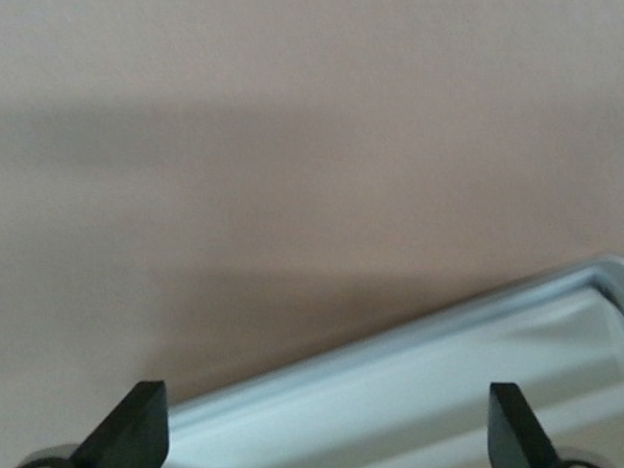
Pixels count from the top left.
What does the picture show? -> A blurry close-up of two dark gripper fingers over a pale, tray-like object with a raised rim, next to a plain beige-brown surface with soft shadows.
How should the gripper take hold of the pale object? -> Line the jaws up across its raised rim and close them gently.
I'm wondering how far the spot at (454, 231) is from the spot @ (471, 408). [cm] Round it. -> 9 cm
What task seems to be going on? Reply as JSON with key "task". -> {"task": "unclear; the open gripper is near a pale tray-like object, but nothing is being held"}
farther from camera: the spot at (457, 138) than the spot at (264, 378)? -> Nope
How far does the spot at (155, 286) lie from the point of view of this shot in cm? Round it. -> 29 cm
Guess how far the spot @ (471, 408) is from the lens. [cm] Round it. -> 27 cm
